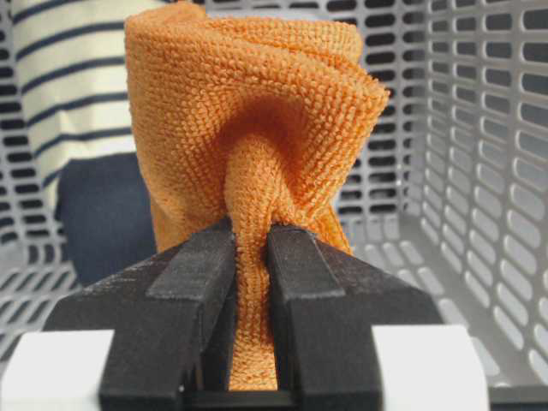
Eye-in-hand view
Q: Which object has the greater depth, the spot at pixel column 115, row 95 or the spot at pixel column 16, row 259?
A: spot at pixel column 16, row 259
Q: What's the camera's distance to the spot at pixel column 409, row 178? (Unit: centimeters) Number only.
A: 47.1
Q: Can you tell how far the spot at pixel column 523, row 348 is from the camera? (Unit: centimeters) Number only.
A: 31.2
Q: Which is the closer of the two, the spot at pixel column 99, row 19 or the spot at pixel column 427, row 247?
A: spot at pixel column 99, row 19
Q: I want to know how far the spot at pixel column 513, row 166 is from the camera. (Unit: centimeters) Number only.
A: 31.7
